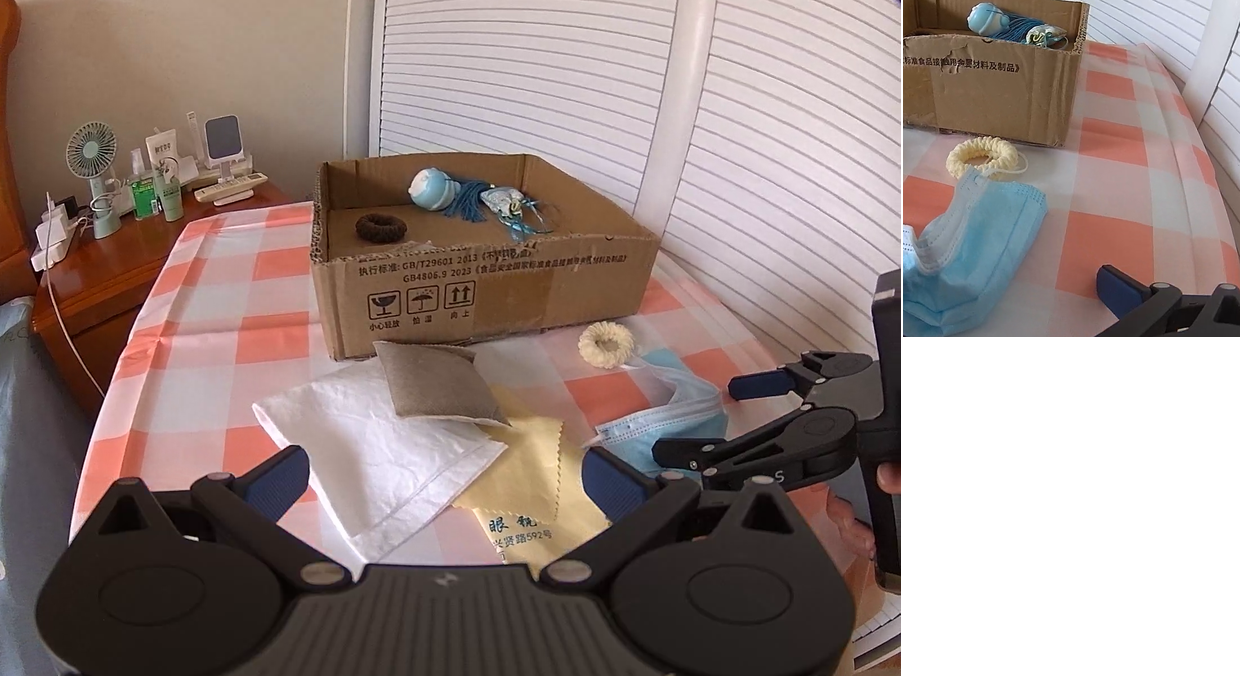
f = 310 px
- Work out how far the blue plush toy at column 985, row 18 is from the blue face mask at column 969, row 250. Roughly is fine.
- Taking depth into account, the blue plush toy at column 985, row 18 and the blue face mask at column 969, row 250 are 31 cm apart.
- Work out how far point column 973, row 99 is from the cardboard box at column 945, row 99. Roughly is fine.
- Taking depth into account, point column 973, row 99 and the cardboard box at column 945, row 99 are 2 cm apart.
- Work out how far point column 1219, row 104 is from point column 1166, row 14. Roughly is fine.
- Taking depth into account, point column 1219, row 104 and point column 1166, row 14 are 20 cm apart.
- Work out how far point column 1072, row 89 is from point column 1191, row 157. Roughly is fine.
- Taking depth into account, point column 1072, row 89 and point column 1191, row 157 are 14 cm apart.
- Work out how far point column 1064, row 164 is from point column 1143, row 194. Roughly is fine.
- Taking depth into account, point column 1064, row 164 and point column 1143, row 194 are 6 cm apart.
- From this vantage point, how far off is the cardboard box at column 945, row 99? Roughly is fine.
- Relative to the camera, the cardboard box at column 945, row 99 sits at a depth of 20 cm.
